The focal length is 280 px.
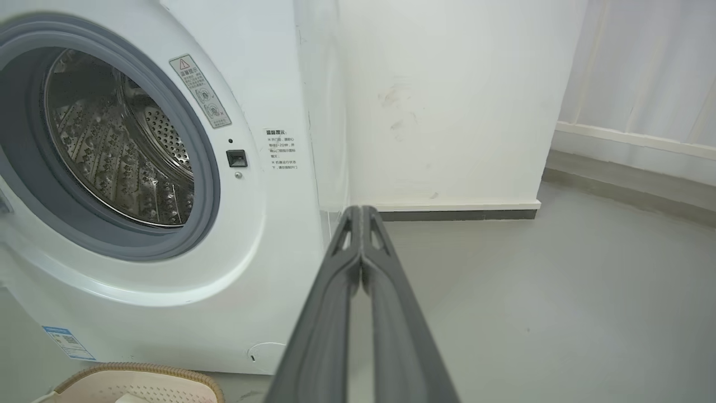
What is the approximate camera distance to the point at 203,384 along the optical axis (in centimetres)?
42.9

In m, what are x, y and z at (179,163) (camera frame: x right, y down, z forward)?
(-0.502, -0.098, 0.774)

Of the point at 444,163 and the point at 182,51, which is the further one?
the point at 444,163

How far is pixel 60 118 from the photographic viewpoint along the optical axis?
19.86 inches

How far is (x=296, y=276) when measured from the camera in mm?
414

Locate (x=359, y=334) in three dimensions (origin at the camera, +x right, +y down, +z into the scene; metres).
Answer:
(0.005, 0.292, 0.590)

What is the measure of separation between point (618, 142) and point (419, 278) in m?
1.281

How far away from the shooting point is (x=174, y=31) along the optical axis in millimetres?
278

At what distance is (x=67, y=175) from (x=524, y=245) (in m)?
1.168

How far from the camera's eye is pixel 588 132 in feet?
4.292

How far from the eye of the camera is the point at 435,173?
0.975 metres

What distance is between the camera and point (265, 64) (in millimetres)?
275

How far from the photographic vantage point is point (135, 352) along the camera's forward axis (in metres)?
0.544

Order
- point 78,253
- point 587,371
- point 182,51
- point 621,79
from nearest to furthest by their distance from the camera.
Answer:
1. point 182,51
2. point 78,253
3. point 587,371
4. point 621,79

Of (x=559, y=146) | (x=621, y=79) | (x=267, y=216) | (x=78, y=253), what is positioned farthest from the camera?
(x=559, y=146)

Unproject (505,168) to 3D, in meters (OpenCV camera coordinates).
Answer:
(0.513, -0.104, 0.948)

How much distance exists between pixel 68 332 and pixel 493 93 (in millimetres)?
1206

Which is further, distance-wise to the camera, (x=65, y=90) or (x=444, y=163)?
(x=444, y=163)

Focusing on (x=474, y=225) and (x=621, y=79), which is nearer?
(x=474, y=225)

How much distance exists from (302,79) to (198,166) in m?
0.180

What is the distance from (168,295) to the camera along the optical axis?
46.8 centimetres

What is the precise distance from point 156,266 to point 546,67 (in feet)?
3.522

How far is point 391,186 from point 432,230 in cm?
22.0
